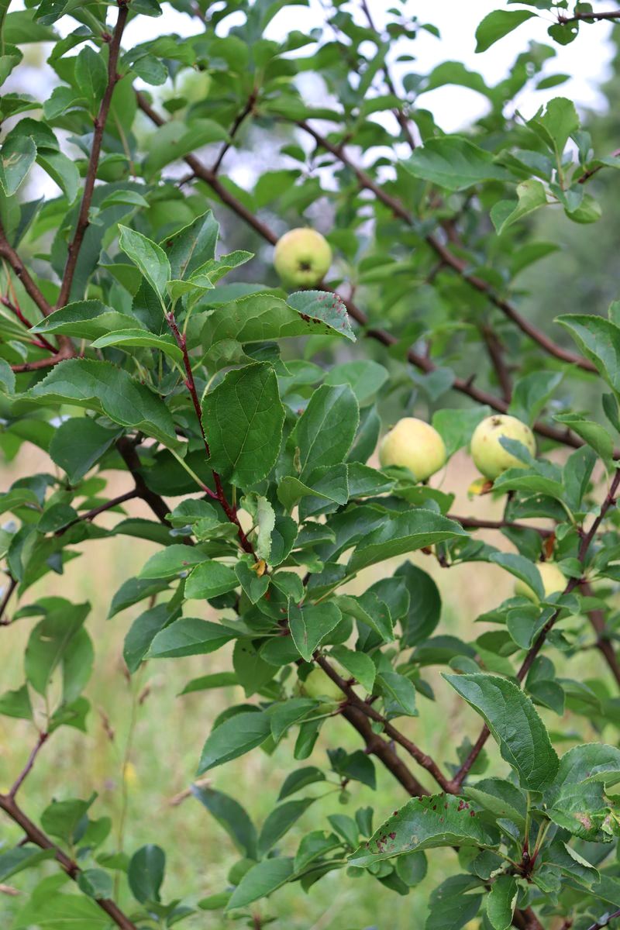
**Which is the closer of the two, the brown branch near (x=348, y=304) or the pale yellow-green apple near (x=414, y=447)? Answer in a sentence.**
The pale yellow-green apple is closest.

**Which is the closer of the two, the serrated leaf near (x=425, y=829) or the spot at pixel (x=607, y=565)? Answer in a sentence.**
The serrated leaf near (x=425, y=829) is closest.

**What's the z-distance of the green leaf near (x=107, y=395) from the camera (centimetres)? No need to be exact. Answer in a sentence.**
The depth is 75cm.

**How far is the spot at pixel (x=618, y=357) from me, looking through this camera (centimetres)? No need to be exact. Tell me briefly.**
Approximately 83cm.

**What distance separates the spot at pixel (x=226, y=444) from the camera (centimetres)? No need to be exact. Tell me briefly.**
76cm.

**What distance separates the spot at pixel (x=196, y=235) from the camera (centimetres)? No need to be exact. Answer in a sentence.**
I'd estimate 79cm.

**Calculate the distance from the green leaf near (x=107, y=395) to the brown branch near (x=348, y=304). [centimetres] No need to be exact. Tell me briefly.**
About 51cm.

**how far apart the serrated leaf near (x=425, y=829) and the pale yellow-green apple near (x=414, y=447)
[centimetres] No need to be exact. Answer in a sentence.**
I'd say 33cm.

